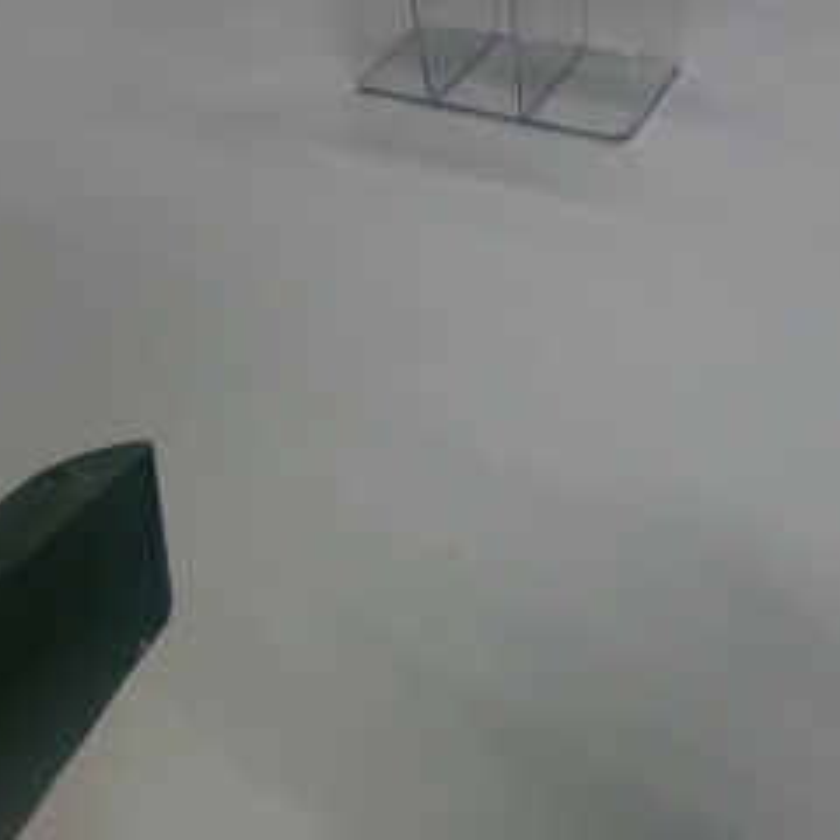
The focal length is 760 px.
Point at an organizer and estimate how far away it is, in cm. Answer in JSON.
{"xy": [561, 64], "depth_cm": 26.5}
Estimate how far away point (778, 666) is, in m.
0.164
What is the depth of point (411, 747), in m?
0.165
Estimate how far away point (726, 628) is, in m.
0.170
